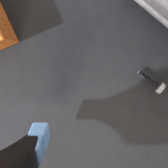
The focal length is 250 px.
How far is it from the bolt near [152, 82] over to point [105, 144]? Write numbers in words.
five centimetres
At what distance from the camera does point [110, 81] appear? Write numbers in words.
sixteen centimetres
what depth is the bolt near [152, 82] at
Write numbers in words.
fifteen centimetres
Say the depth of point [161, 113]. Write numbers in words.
fifteen centimetres
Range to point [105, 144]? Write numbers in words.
sixteen centimetres
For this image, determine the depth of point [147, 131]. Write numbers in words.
sixteen centimetres
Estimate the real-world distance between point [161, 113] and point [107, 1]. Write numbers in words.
eight centimetres
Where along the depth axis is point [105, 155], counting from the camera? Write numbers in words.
sixteen centimetres
